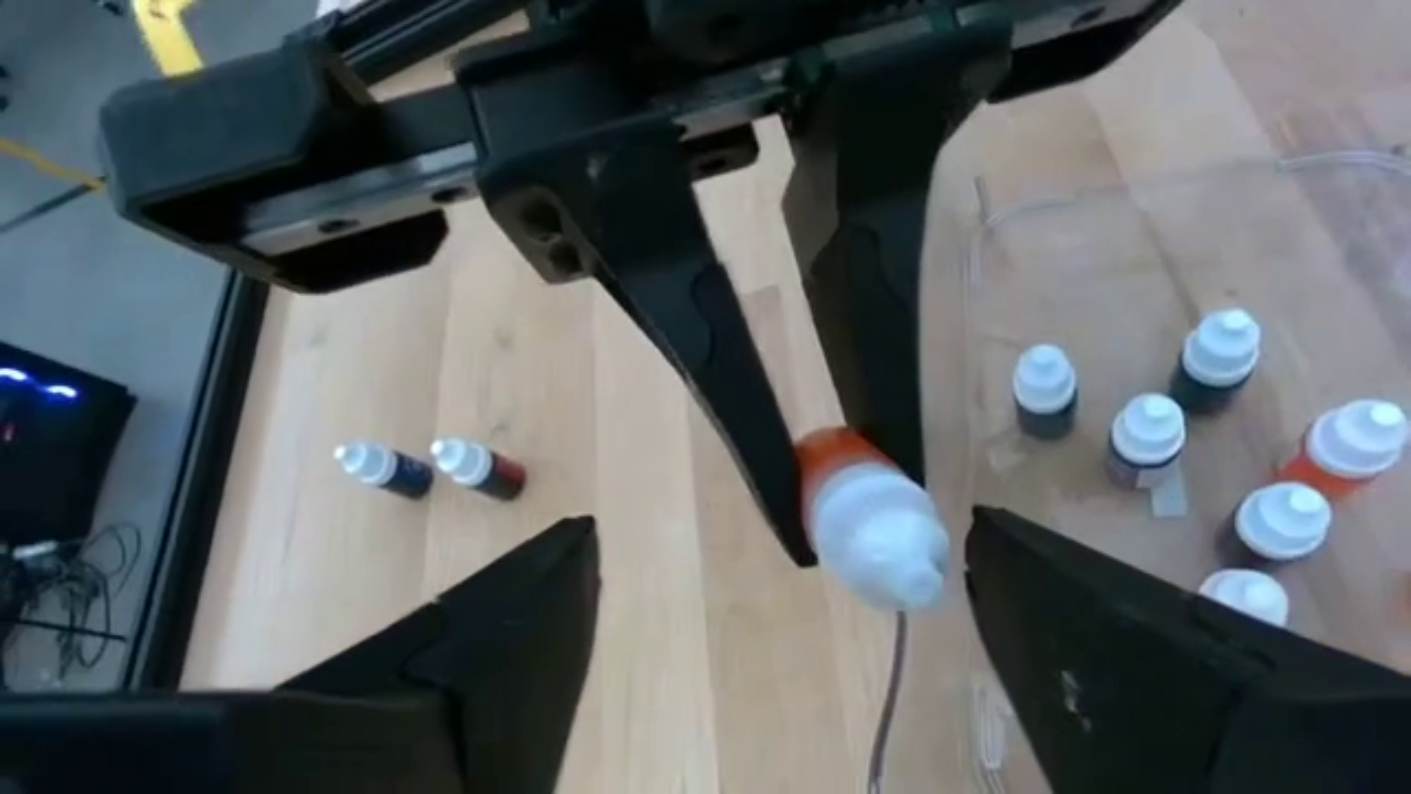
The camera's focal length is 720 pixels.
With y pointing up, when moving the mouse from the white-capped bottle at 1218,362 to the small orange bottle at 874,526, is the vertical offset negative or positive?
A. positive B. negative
B
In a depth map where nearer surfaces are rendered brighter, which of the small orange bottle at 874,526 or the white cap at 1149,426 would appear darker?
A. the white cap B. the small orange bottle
A
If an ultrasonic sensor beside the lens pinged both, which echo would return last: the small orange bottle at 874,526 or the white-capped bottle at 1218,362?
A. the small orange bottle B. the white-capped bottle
B
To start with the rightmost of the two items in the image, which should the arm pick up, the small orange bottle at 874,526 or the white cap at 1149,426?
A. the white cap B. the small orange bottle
A
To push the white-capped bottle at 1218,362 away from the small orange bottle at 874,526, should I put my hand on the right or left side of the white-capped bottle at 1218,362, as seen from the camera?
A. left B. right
A
